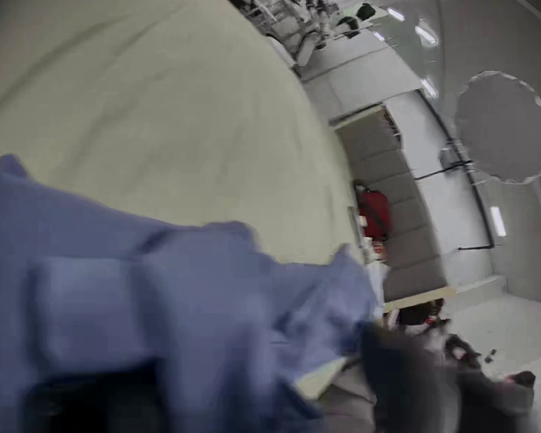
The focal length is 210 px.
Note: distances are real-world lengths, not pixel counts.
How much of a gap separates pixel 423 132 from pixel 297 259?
7.391 meters

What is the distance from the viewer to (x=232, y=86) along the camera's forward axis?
25.8 centimetres

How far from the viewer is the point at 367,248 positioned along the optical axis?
0.784 m

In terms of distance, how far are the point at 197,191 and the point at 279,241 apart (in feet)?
0.369

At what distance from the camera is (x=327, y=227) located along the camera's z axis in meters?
0.409

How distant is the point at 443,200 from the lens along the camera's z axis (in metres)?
4.548

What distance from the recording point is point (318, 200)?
1.357 ft

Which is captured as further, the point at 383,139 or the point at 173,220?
the point at 383,139

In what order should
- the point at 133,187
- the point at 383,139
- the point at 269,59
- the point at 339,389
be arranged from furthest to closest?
the point at 383,139
the point at 269,59
the point at 339,389
the point at 133,187

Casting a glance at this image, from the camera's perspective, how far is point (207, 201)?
6.15 inches

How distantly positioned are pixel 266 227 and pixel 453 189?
6779 millimetres

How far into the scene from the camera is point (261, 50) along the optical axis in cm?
51.7

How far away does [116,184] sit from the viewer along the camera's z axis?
0.317ft

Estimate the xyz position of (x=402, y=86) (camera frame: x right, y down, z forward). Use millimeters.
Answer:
(1724, -1794, 2062)

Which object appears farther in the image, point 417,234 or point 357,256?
point 417,234

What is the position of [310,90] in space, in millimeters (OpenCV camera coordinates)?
(607, -2012, 2884)

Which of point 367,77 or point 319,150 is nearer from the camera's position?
point 319,150

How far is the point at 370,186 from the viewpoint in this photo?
103.6cm

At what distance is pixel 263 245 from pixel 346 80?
3.324 metres

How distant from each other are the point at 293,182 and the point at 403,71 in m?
3.210

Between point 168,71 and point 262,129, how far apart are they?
0.541 ft

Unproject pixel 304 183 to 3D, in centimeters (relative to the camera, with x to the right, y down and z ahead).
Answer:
(6.2, -6.0, 37.2)

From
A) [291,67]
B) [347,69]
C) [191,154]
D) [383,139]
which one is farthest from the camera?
[347,69]
